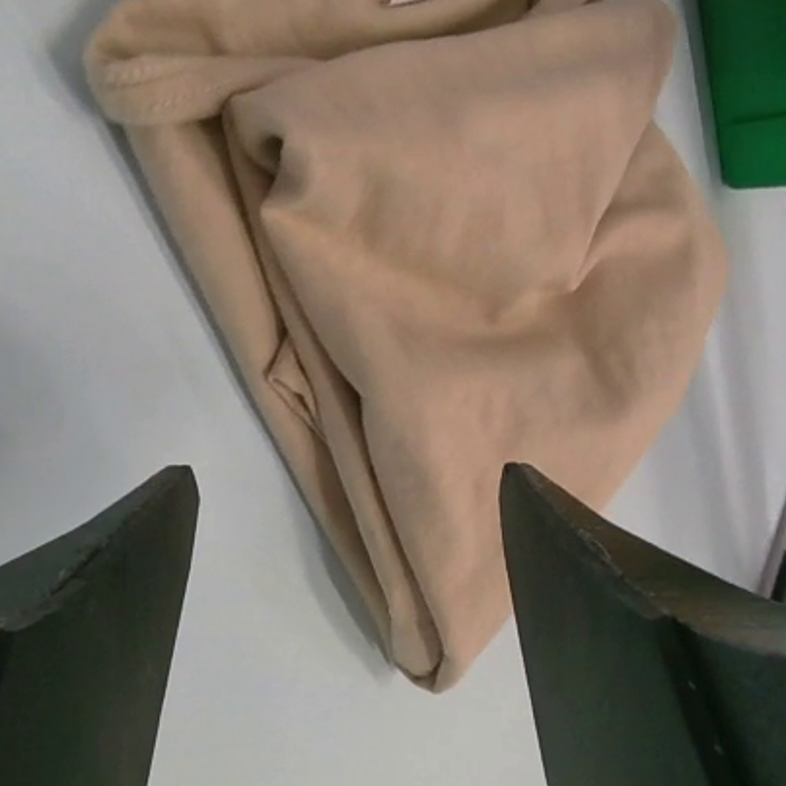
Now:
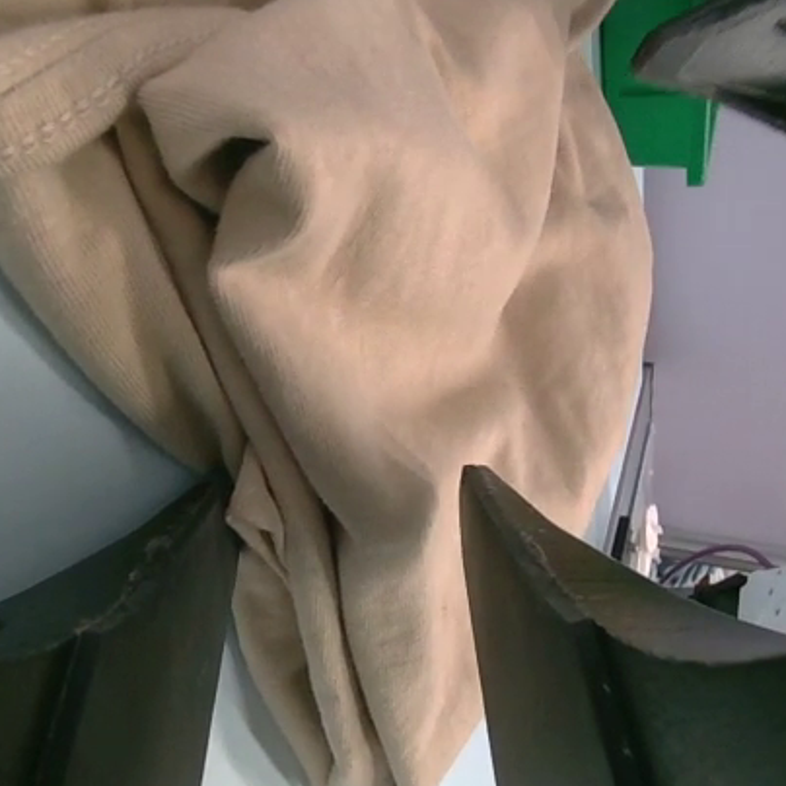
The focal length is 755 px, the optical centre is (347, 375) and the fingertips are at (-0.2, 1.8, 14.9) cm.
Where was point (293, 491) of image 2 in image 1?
[328, 365]
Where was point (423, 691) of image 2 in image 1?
[442, 537]
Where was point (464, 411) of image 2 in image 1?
[492, 345]
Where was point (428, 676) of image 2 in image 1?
[446, 526]
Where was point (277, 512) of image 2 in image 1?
[306, 382]
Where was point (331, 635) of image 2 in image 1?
[363, 480]
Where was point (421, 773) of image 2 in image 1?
[450, 612]
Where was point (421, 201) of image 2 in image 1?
[417, 193]
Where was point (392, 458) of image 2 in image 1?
[407, 359]
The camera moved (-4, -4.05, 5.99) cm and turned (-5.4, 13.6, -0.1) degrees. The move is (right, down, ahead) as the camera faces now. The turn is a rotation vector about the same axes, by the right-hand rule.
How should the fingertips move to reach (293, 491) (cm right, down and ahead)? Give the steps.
Match in image 1: (328, 365)
Lens distortion: small
Corrected for the turn = (328, 365) rotated by (5.4, -13.6, 0.1) degrees = (143, 291)
Parallax in y = 291 - 491 = -200 px
Pixels from centre = 291 - 375 = -84 px
Depth = (focal length * move down - pixels from centre * move ahead) / parallax = (755 * (-4.05) - (-84) * 5.99) / (-200) = (-3057.75 - (-503.16)) / (-200) = -2554.59 / (-200) = 12.8 cm
Right of the camera = (x - centre x) * depth / focal length = (293 - 347) * 12.8 / 755 = -0.9 cm
Down from the camera = (y - centre y) * depth / focal length = (491 - 375) * 12.8 / 755 = 2.0 cm
Offset = (right, down, depth) - fingertips = (-0.9, 2.0, 12.8) - (-0.2, 1.8, 14.9) = (-0.7, 0.2, -2.1) cm
Between the fingers? maybe
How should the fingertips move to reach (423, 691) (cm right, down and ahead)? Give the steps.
Match in image 1: (442, 537)
Lens distortion: small
Corrected for the turn = (442, 537) rotated by (5.4, -13.6, 0.1) degrees = (262, 463)
Parallax in y = 463 - 691 = -228 px
Pixels from centre = 463 - 375 = 88 px
Depth = (focal length * move down - pixels from centre * move ahead) / parallax = (755 * (-4.05) - 88 * 5.99) / (-228) = (-3057.75 - 527.12) / (-228) = -3584.87 / (-228) = 15.7 cm
Right of the camera = (x - centre x) * depth / focal length = (423 - 347) * 15.7 / 755 = 1.6 cm
Down from the camera = (y - centre y) * depth / focal length = (691 - 375) * 15.7 / 755 = 6.6 cm
Offset = (right, down, depth) - fingertips = (1.6, 6.6, 15.7) - (-0.2, 1.8, 14.9) = (1.8, 4.8, 0.8) cm
Between the fingers? no
